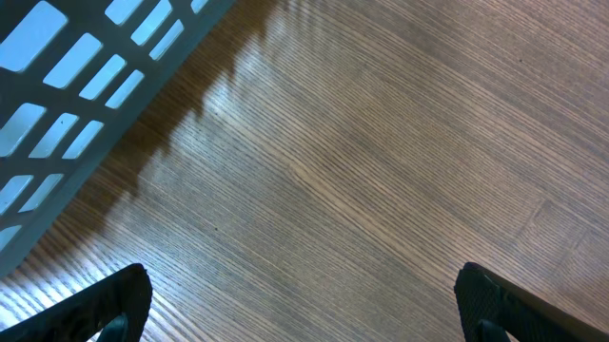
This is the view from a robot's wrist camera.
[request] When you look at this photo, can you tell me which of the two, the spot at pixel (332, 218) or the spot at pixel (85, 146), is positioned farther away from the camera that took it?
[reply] the spot at pixel (332, 218)
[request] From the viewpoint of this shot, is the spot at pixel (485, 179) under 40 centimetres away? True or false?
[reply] true
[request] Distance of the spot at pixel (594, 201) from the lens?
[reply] ~22.3 centimetres
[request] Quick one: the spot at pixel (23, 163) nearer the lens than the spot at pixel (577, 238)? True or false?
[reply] true
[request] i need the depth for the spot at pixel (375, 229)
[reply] ~22.0 centimetres
